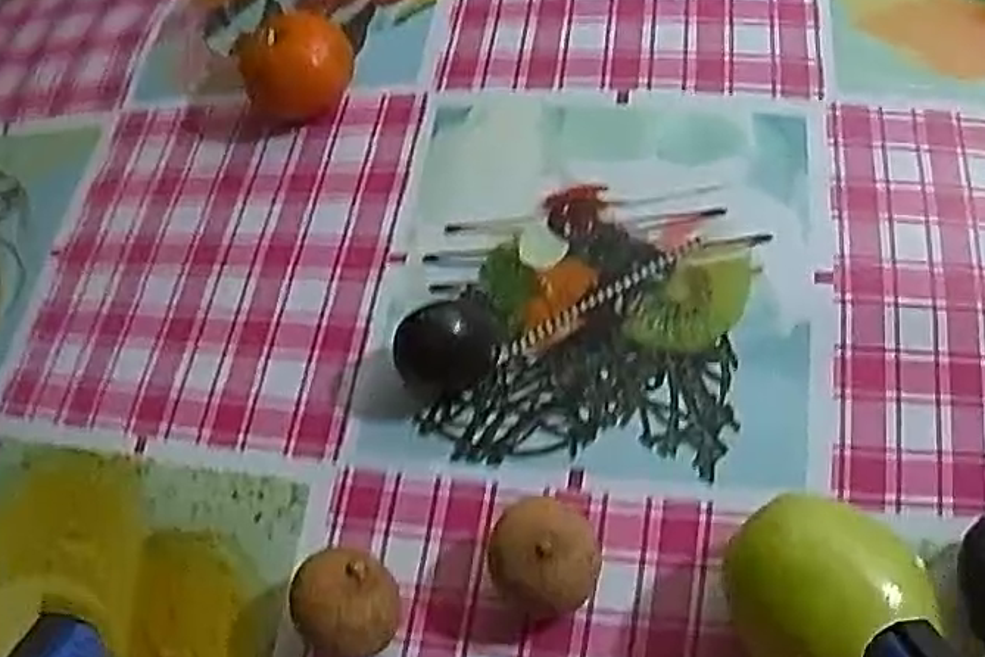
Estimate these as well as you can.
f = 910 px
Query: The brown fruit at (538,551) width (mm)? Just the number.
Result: 24
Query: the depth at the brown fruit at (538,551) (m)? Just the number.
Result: 0.189
